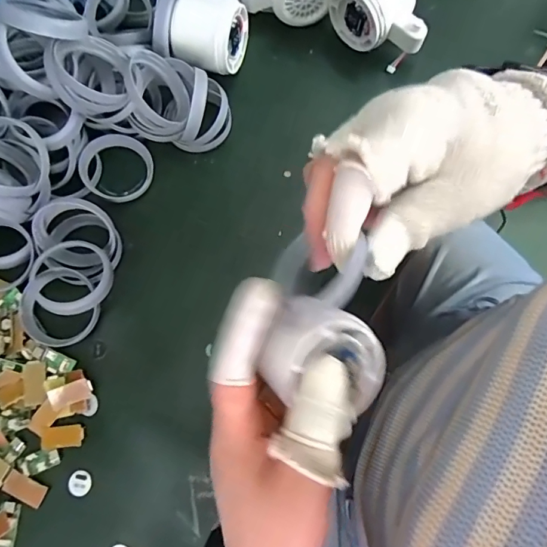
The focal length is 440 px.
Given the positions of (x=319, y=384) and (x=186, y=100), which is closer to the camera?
(x=319, y=384)

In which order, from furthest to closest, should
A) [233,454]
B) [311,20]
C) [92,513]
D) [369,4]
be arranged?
[311,20]
[369,4]
[92,513]
[233,454]

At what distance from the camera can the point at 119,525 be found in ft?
1.02

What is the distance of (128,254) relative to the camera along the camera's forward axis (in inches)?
14.48

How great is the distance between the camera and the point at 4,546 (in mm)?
311

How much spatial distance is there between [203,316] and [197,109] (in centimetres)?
17.3

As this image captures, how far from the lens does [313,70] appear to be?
0.41m

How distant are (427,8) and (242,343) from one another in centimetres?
38.9

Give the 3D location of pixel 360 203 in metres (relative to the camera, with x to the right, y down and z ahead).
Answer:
(0.040, -0.032, 0.201)

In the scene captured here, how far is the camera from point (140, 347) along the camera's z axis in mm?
350

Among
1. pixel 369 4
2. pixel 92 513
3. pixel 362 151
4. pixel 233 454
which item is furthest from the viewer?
pixel 369 4

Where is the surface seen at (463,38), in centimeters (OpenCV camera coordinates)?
(17.9, -22.1, 41.4)

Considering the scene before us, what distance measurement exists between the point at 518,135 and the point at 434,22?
0.28 meters

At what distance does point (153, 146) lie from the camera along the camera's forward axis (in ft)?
1.26

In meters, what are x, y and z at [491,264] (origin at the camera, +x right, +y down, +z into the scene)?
(0.246, -0.010, 0.496)

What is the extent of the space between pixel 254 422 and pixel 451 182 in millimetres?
149

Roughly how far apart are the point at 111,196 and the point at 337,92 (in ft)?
0.73

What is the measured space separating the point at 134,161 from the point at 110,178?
26mm

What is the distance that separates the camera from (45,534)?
31.2 cm

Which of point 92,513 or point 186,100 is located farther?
point 186,100

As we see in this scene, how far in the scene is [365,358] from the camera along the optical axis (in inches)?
9.07

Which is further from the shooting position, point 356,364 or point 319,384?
point 356,364

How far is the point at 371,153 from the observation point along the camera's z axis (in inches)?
7.57
